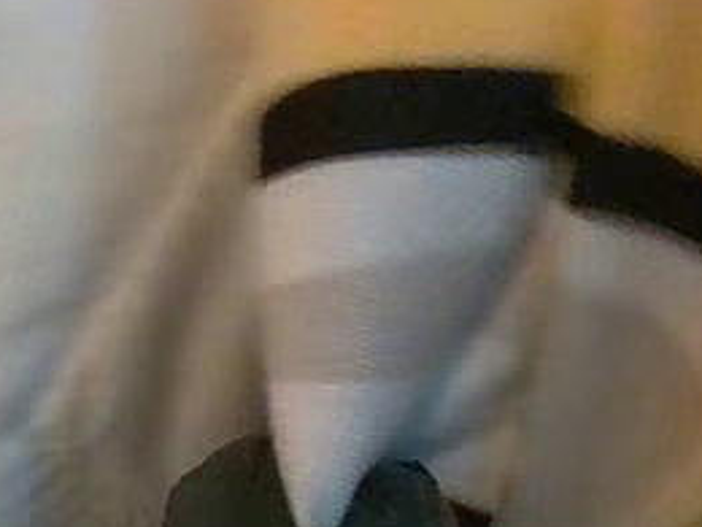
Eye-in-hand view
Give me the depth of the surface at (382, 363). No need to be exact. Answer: about 0.08 meters
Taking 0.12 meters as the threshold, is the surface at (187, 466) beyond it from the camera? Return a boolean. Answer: false
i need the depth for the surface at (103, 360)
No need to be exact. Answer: about 0.09 meters
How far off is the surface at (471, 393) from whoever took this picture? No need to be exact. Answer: about 0.09 meters
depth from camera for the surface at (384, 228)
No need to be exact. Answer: about 0.08 meters
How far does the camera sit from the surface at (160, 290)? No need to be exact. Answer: about 0.09 meters
